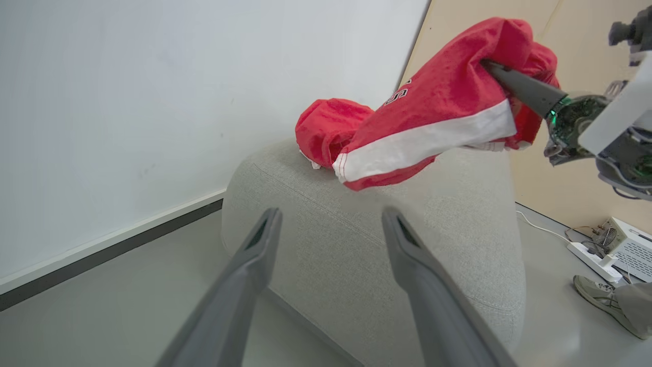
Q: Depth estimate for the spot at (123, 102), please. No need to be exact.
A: 0.45 metres, roughly.
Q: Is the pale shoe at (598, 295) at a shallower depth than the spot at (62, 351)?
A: No.
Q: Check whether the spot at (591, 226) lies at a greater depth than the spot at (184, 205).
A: Yes.
